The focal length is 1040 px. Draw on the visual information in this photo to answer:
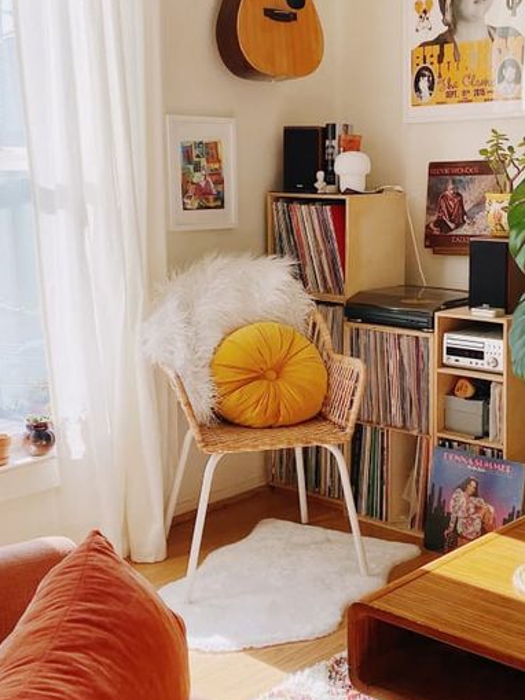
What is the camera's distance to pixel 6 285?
3.19m

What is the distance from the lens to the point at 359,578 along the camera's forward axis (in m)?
3.09

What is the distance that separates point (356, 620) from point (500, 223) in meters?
2.05

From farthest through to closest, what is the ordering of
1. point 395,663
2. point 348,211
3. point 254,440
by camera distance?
point 348,211 → point 254,440 → point 395,663

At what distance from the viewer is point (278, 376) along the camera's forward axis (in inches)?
125

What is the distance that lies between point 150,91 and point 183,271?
0.61m

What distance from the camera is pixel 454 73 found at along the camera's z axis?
3698 mm

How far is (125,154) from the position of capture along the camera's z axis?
317 cm

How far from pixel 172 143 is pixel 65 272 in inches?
26.2

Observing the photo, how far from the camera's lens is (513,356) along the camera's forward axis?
3.04 m

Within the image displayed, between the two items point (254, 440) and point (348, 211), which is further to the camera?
point (348, 211)

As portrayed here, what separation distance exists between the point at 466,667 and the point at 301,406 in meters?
1.39

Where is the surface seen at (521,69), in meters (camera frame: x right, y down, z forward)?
(0.90, -0.97, 3.50)

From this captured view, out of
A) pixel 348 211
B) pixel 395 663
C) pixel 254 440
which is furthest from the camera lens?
pixel 348 211

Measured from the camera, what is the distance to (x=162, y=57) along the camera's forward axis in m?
3.41

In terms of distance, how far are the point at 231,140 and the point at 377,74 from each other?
0.70 m

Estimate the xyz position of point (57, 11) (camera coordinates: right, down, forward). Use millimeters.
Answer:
(-594, -979, 2972)

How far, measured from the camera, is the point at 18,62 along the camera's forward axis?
9.74 ft

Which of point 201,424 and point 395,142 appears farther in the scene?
point 395,142

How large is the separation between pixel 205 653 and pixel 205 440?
609 mm

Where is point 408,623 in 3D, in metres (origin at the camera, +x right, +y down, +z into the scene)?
(0.25, 0.46, 1.78)

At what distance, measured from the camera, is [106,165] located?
10.3 feet
